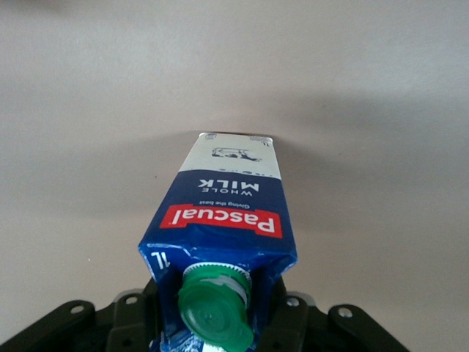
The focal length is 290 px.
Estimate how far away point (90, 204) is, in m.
0.354
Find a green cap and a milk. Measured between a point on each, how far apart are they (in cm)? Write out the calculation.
Green cap: pixel (216, 311), depth ≈ 11.8 cm
Milk: pixel (231, 210), depth ≈ 14.8 cm
Difference across the image ≈ 3.9 cm
Depth difference = 14.8 - 11.8 = 3.0 cm
Distance = sqrt(difference across the image^2 + depth difference^2) = sqrt(3.9^2 + 3.0^2) = 4.9 cm
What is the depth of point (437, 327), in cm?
41.0
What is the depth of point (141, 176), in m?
0.340
